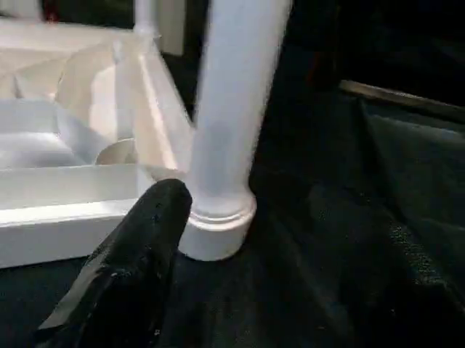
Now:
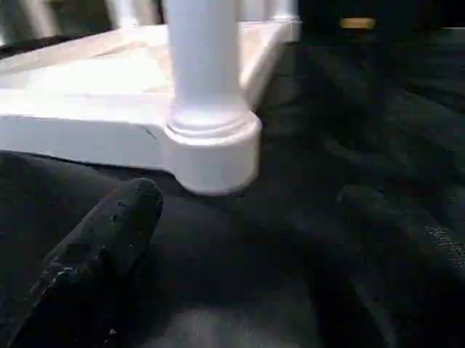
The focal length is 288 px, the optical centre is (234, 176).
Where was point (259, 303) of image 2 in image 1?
moved
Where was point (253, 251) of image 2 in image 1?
moved
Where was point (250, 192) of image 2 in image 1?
moved
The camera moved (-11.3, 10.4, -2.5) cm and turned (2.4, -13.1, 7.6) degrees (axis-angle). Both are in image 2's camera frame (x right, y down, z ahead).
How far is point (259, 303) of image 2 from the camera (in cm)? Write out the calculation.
In image 1: it moved, so can't triangulate
Depth by eye ~ 8.7 cm
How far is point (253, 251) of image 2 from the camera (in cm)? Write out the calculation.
In image 1: it moved, so can't triangulate
Depth by eye ~ 10.2 cm
